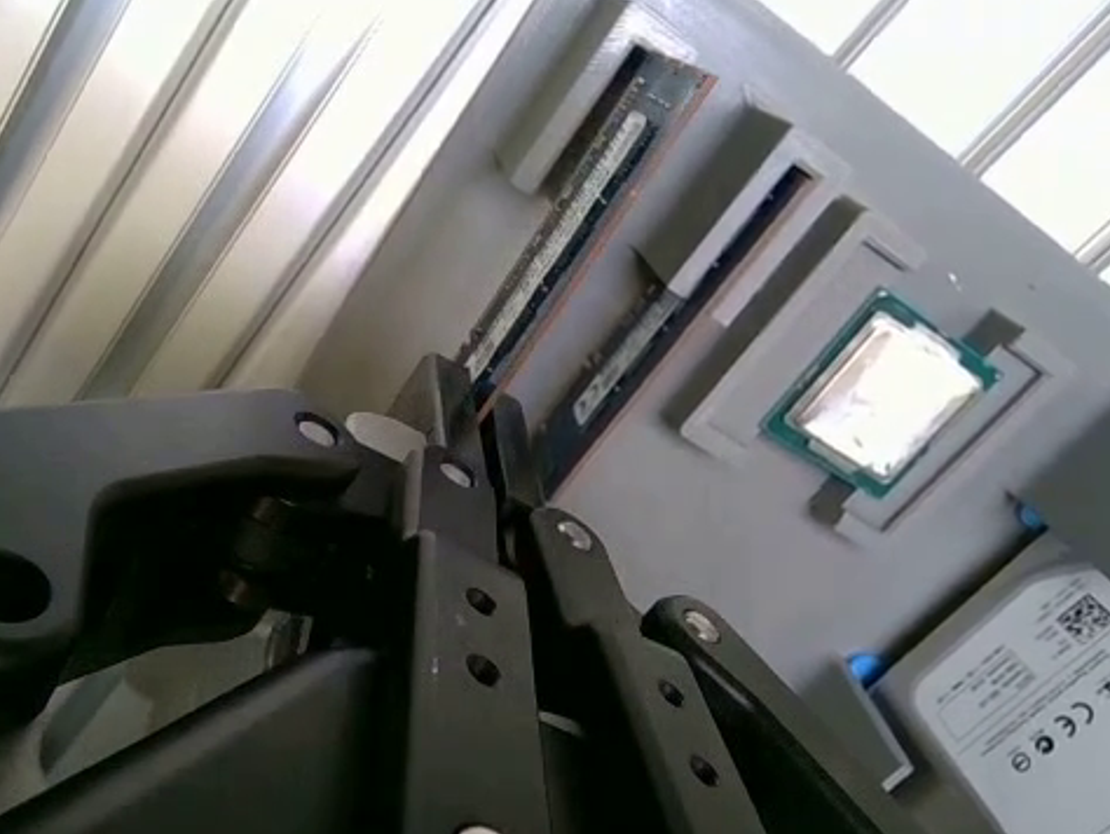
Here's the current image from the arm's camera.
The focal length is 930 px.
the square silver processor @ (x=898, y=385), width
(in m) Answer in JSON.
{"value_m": 0.032}
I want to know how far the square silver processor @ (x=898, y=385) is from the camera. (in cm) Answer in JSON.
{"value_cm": 19.4}
